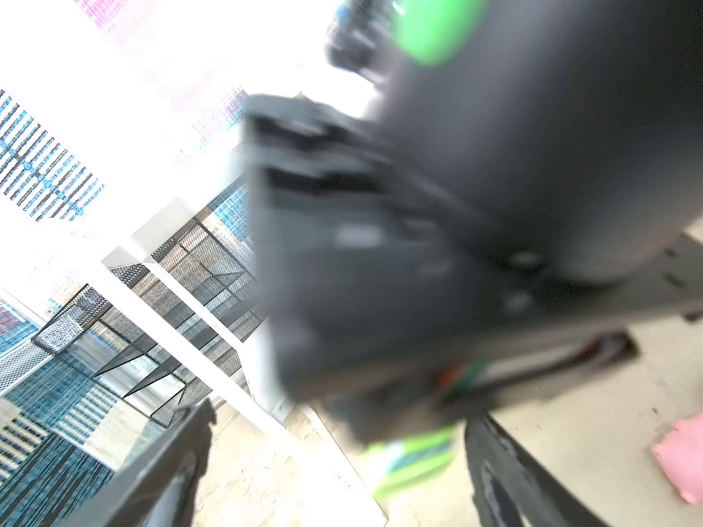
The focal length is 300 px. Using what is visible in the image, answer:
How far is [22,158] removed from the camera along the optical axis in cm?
48.3

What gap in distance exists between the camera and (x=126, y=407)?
67.6 cm

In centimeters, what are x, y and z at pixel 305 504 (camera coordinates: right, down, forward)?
(-5.7, 27.4, 36.5)

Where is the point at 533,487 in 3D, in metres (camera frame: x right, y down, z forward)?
(0.038, 0.044, 0.066)

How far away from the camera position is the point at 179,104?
1.703ft

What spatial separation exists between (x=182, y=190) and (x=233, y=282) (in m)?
0.504

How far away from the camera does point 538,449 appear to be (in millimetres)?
258

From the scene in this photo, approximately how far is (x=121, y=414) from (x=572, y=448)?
833mm

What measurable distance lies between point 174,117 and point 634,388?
0.709 m

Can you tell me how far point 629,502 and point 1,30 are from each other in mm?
890

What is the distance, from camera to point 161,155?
545 mm

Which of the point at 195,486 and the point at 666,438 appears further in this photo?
the point at 666,438

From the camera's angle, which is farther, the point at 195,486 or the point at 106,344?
the point at 106,344

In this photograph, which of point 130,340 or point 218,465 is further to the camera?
point 130,340

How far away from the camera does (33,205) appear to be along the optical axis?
516 millimetres

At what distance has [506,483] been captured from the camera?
7.6 centimetres

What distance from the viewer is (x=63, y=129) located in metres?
0.483
